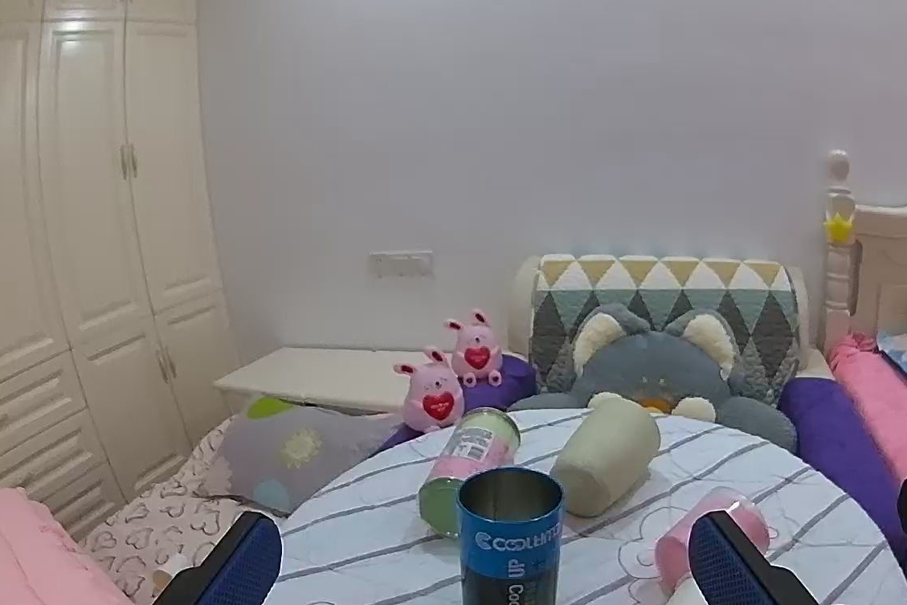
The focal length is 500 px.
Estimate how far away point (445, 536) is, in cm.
40.1
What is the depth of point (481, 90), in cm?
119.9
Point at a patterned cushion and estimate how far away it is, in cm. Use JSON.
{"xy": [660, 294], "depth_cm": 107.5}
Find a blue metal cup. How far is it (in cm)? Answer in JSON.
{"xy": [510, 555], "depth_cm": 26.0}
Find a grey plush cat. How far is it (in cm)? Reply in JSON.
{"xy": [654, 366], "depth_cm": 95.7}
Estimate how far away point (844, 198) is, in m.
0.886
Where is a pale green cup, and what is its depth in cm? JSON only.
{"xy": [605, 456], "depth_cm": 40.1}
